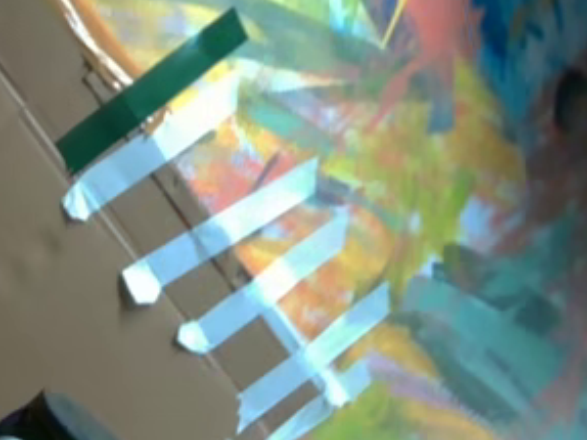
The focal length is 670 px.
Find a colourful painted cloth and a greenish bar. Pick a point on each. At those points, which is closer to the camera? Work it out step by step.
Colourful painted cloth: at (555, 82), depth ~ 114.7 cm
Greenish bar: at (86, 142), depth ~ 87.3 cm
Comparison: 87.3 < 114.7
Closer: greenish bar
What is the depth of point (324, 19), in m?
0.987
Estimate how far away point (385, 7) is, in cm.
102.2
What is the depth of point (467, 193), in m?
1.105
